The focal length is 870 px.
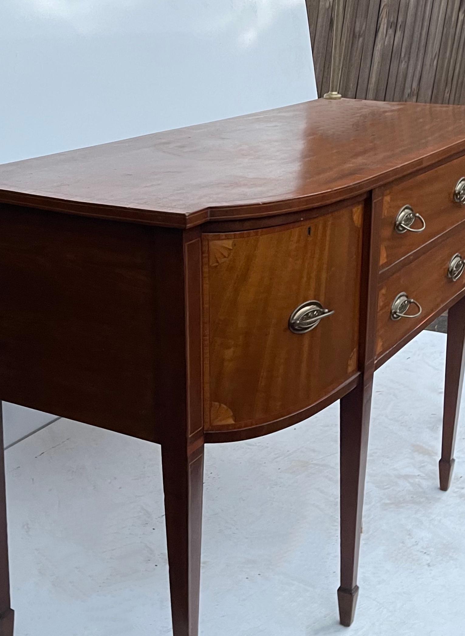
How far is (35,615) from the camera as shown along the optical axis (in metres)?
1.68

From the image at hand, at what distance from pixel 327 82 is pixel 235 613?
249 cm

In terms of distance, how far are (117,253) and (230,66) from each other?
5.57 ft

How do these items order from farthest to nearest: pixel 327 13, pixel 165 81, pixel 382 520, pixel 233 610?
pixel 327 13
pixel 165 81
pixel 382 520
pixel 233 610

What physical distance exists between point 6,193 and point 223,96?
62.7 inches

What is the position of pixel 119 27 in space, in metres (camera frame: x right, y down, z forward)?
(-0.30, -0.78, 2.31)

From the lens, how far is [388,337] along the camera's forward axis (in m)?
1.64

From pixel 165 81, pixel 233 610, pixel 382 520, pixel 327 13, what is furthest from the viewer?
pixel 327 13

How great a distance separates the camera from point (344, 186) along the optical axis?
131cm

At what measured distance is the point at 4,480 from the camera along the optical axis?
153 centimetres

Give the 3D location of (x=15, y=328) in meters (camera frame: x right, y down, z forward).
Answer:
(-0.34, 0.02, 1.36)

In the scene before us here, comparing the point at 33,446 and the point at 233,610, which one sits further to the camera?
the point at 33,446

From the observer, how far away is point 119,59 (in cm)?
232

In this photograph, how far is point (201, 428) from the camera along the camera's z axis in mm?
1280

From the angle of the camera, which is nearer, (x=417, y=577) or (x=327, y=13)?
(x=417, y=577)

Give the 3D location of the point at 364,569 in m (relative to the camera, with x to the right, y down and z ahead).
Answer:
(0.29, 0.54, 1.88)

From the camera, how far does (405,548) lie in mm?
1951

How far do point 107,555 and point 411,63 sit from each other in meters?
3.61

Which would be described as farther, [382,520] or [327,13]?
[327,13]

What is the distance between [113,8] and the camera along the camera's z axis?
2279 mm

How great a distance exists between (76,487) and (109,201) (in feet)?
3.57

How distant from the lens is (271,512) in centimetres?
206

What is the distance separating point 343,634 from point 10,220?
3.32ft
